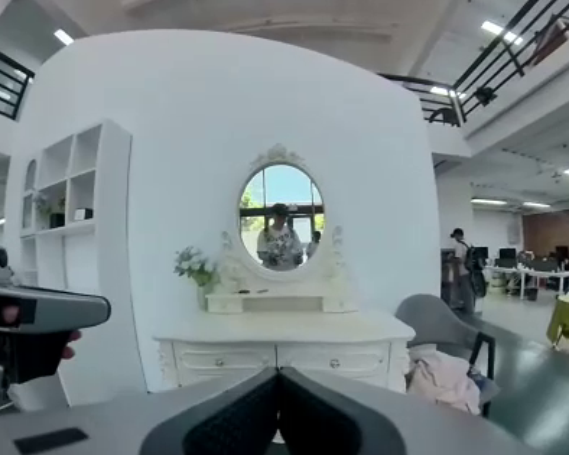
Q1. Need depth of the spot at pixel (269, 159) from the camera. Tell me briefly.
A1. The depth of the spot at pixel (269, 159) is 110.9 cm.

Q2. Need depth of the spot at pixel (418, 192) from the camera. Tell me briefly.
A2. The depth of the spot at pixel (418, 192) is 109.1 cm.

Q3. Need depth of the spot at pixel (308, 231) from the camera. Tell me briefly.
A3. The depth of the spot at pixel (308, 231) is 110.5 cm.

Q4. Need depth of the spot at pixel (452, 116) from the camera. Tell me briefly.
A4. The depth of the spot at pixel (452, 116) is 259.9 cm.

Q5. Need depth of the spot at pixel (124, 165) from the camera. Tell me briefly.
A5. The depth of the spot at pixel (124, 165) is 117.5 cm.

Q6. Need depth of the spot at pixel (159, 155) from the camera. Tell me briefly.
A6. The depth of the spot at pixel (159, 155) is 118.3 cm.

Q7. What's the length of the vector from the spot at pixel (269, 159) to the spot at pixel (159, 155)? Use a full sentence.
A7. Measured point to point, the spot at pixel (269, 159) and the spot at pixel (159, 155) are 67.0 cm apart.

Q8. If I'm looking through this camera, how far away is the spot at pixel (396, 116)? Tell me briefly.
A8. The depth of the spot at pixel (396, 116) is 114.6 cm.

